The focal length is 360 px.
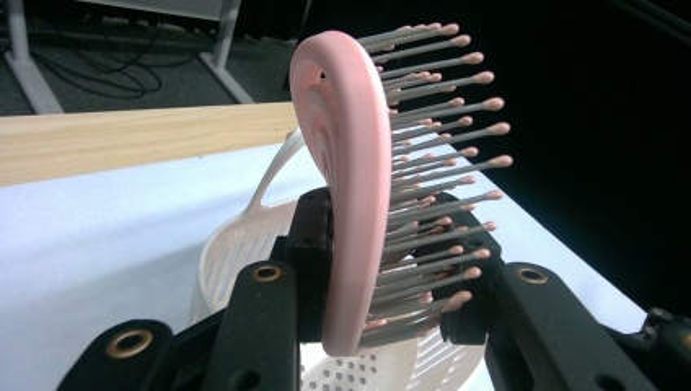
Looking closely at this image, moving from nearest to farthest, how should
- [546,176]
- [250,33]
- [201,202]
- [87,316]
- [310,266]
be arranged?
[310,266] < [87,316] < [201,202] < [546,176] < [250,33]

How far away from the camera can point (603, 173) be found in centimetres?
106.5

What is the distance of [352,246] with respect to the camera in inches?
2.50

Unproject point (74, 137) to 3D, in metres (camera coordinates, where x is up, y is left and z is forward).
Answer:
(0.049, 0.229, 0.296)

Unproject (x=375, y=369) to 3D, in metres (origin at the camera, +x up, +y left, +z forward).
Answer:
(-0.111, -0.019, 0.227)

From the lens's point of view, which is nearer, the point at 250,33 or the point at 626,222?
the point at 626,222

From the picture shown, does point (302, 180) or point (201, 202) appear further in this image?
point (302, 180)

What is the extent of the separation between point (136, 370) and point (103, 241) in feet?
0.699

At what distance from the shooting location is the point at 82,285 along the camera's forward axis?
200 mm

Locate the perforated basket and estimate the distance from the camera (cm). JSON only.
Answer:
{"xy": [237, 251], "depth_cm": 16.1}

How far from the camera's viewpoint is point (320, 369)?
0.216 m

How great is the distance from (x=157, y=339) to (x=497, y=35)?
1357 millimetres

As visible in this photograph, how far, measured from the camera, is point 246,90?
1.807 meters

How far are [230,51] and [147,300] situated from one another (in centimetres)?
209.8

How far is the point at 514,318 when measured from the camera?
0.211 feet

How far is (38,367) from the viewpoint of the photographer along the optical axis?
16.8cm

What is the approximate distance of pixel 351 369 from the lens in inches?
8.75

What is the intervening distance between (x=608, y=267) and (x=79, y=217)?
1.359 m
